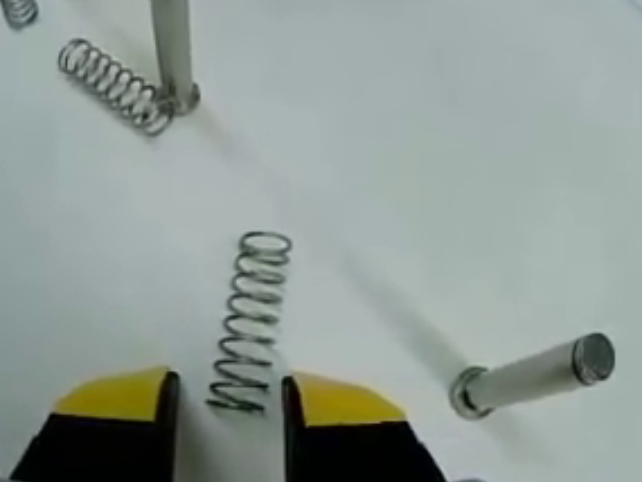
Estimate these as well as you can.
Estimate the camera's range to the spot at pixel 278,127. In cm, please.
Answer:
16.7 cm.
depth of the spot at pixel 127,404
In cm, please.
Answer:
9.2 cm.
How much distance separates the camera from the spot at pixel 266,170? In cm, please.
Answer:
15.9 cm.
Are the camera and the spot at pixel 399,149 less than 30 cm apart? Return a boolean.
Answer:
True
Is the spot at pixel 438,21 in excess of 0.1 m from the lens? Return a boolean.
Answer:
True
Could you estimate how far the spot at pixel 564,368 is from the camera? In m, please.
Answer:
0.095 m.
